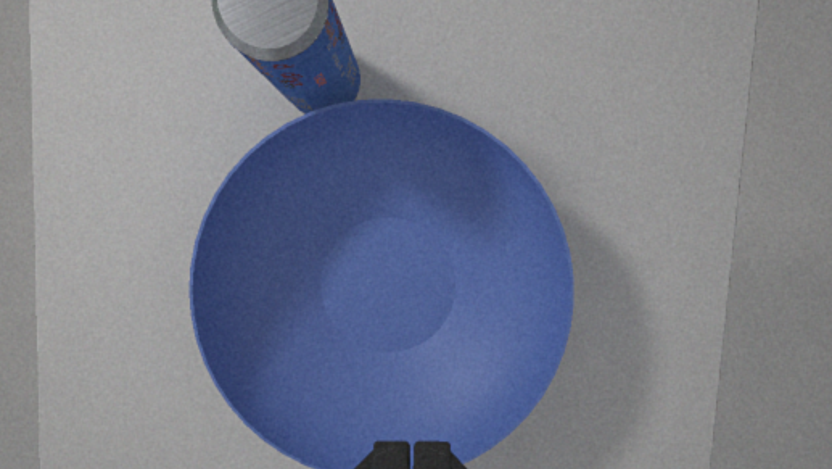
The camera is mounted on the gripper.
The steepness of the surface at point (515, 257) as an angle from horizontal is 38°.
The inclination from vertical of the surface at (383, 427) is 48°.
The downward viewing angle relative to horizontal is 89°.
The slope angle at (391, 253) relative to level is 0°.
